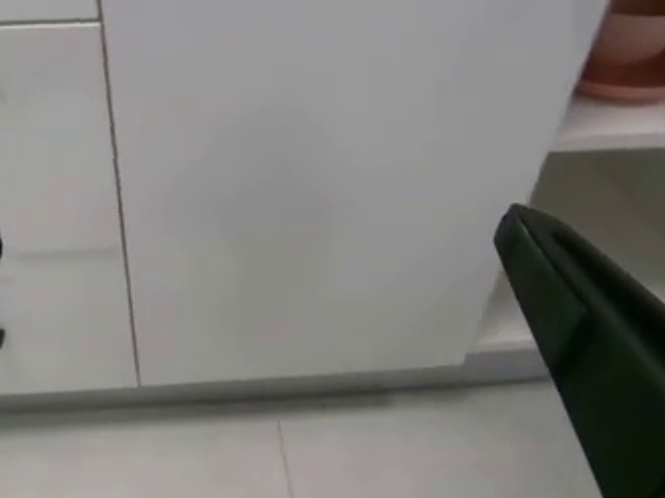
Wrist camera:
camera depth of the spot at (x=390, y=422): 33 in
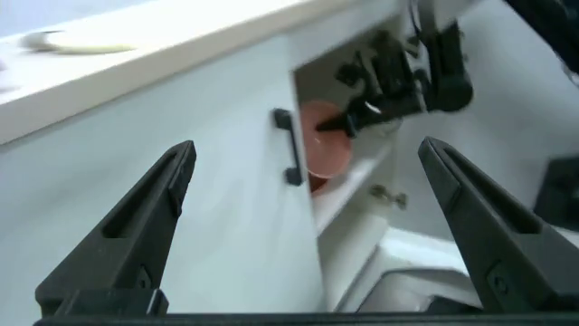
camera depth of the spot at (x=422, y=300): 32 in
